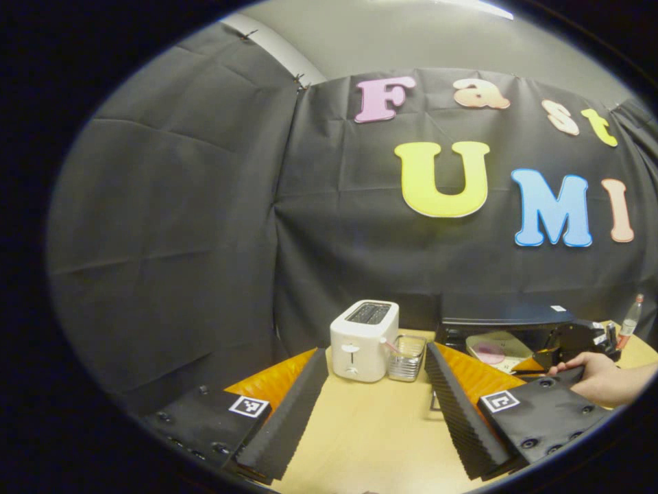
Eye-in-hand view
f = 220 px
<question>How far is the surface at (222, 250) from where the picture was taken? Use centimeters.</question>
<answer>69.4 cm</answer>
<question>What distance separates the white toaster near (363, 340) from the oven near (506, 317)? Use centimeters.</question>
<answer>32.0 cm</answer>
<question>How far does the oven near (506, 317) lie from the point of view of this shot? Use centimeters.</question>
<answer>33.2 cm</answer>
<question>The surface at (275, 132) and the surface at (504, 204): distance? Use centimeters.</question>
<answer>102.7 cm</answer>
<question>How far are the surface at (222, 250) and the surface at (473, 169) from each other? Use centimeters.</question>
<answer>93.1 cm</answer>
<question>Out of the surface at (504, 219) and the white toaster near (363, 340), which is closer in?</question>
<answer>the white toaster near (363, 340)</answer>
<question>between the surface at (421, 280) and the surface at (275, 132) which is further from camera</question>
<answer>the surface at (275, 132)</answer>
